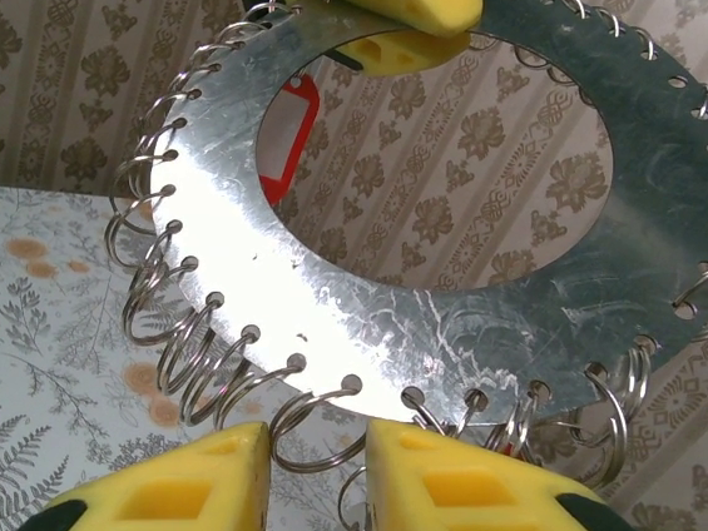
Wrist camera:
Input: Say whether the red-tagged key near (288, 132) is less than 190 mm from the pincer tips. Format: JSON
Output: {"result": true}
